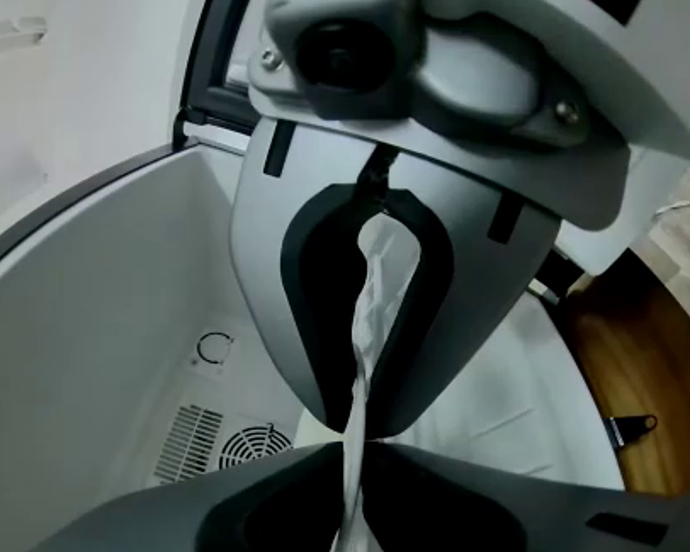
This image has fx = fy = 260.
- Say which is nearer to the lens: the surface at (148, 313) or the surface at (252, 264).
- The surface at (252, 264) is nearer the lens.
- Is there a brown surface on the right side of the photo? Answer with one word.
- Yes
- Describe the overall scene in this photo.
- A grey and black gripper fills the middle of the view, with a twisted strip of thin white material running down between its jaws. Behind it is a pale, box-like interior with slotted and circular grilles at the bottom. A brown wood-like surface shows on the right.
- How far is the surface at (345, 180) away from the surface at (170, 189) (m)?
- Estimated: 0.185 m.
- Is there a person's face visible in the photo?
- No, no face can be seen in the photo.
